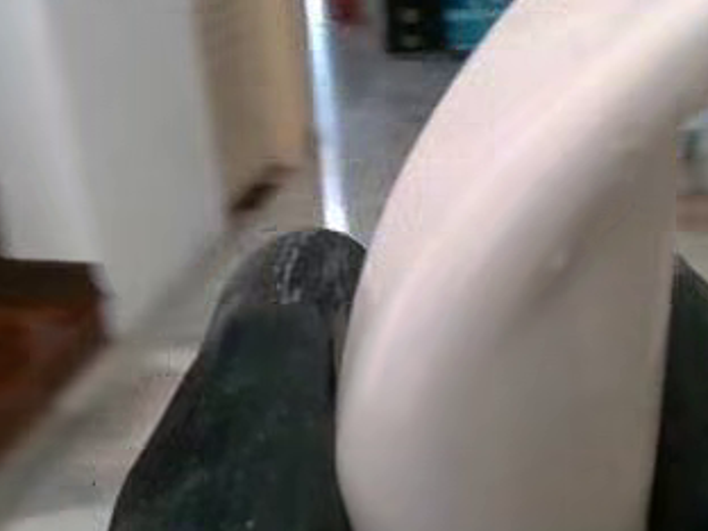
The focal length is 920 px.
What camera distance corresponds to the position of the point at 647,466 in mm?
60

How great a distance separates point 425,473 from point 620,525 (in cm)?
1.4

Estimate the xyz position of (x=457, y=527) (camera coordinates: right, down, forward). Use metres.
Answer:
(0.006, 0.016, 0.057)

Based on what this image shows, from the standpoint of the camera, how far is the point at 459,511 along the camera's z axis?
5.7cm

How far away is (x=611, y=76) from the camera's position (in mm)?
66

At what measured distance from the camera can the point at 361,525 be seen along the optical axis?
6.0cm

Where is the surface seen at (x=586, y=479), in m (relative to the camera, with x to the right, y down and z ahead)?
(0.014, 0.013, 0.057)

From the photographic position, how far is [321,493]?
6.0 centimetres

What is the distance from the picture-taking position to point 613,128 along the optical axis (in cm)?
6.6

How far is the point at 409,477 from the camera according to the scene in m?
0.057

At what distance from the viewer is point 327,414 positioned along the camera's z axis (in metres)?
0.064

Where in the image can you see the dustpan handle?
(554,291)
